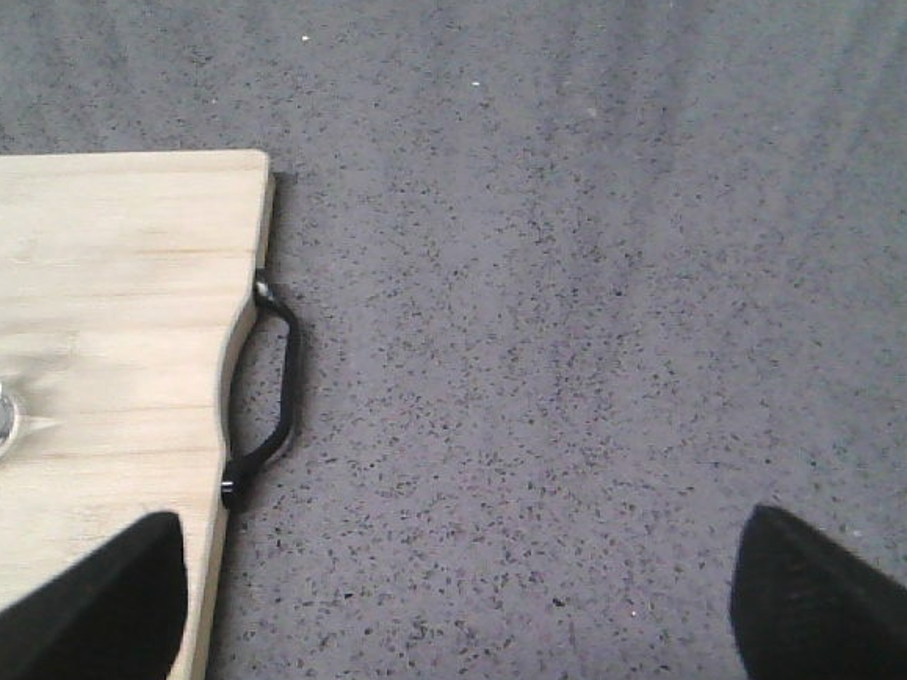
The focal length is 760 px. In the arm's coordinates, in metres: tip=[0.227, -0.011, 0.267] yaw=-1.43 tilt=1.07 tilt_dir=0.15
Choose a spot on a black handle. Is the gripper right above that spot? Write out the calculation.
Black handle: at (240, 469)
Spot straight below the gripper: below the picture
Gap right in the picture: about -0.089 m
Gap up in the picture: about 0.102 m
Picture right, in the arm's axes = (cos(yaw), sin(yaw)) = (cos(-1.43), sin(-1.43)) = (0.140, -0.990)
Picture up, in the arm's axes = (-sin(yaw), cos(yaw)) = (0.990, 0.140)
Move = gap right * picture right + gap up * picture up = -0.089 * (0.140, -0.990) + 0.102 * (0.990, 0.140) = (0.089, 0.102) m
New position = tip + move = (0.227, -0.011) + (0.089, 0.102) = (0.316, 0.091) m
Distance to move = sqrt(0.089^2 + 0.102^2) = 0.135 m
Lined up (within 0.02 m)? 0.135 >= 0.02, so no
